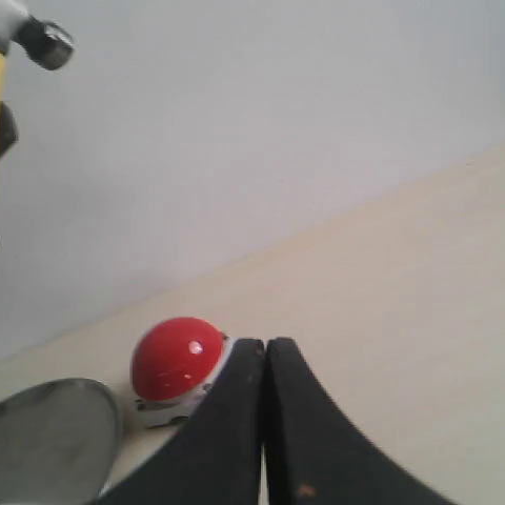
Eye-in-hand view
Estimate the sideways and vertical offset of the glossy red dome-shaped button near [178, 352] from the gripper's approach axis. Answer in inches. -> 2.8 left, 7.4 down
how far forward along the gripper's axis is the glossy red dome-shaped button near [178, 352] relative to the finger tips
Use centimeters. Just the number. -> 29.1
